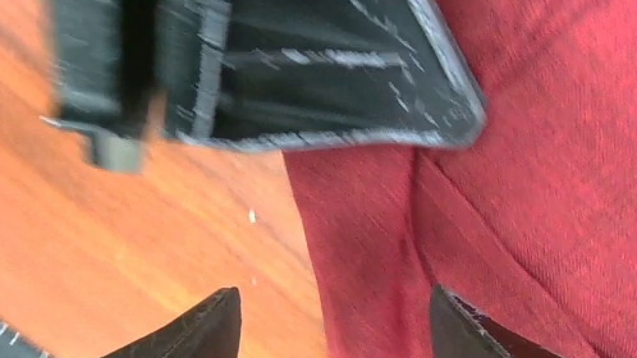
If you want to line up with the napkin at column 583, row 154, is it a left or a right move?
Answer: Right.
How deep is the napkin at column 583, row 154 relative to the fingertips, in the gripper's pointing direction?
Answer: 40 millimetres.
